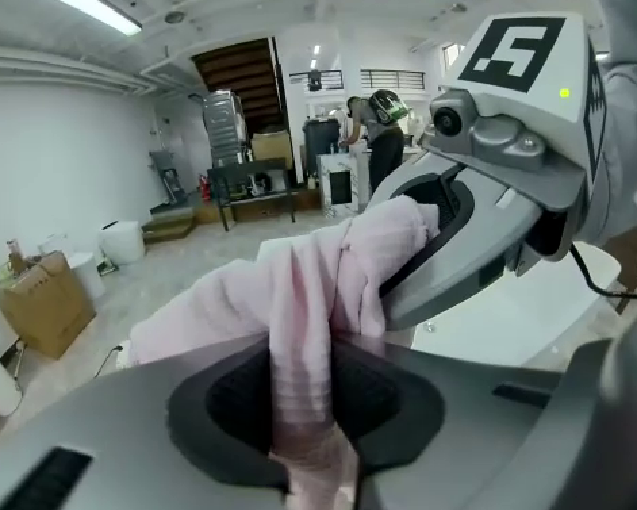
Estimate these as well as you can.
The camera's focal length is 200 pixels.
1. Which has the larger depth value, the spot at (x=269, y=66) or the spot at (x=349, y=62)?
My answer is the spot at (x=269, y=66).
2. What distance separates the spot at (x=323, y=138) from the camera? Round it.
It's roughly 2.8 m from the lens.
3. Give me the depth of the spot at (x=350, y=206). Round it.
2.6 m.
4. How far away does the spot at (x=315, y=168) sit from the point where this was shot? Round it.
3.0 m, roughly.
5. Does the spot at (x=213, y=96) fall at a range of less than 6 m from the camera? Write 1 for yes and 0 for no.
1
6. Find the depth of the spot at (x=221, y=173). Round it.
The depth is 2.3 m.
